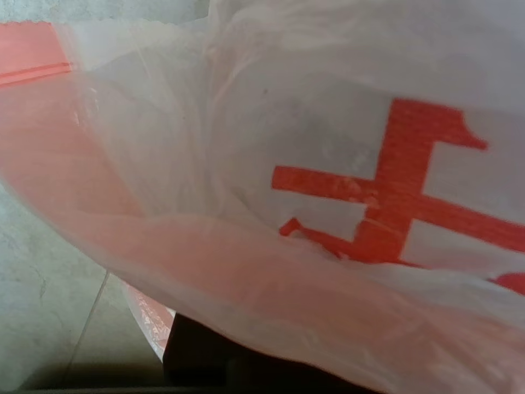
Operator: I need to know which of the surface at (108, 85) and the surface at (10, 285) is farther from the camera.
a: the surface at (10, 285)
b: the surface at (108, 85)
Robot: a
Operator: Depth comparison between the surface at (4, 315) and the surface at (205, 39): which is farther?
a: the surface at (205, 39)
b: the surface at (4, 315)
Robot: b
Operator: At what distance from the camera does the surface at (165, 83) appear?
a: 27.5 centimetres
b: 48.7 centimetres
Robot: a
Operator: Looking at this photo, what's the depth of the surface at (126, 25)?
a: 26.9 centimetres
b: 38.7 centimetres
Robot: a
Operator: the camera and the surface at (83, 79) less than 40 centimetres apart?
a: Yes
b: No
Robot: a
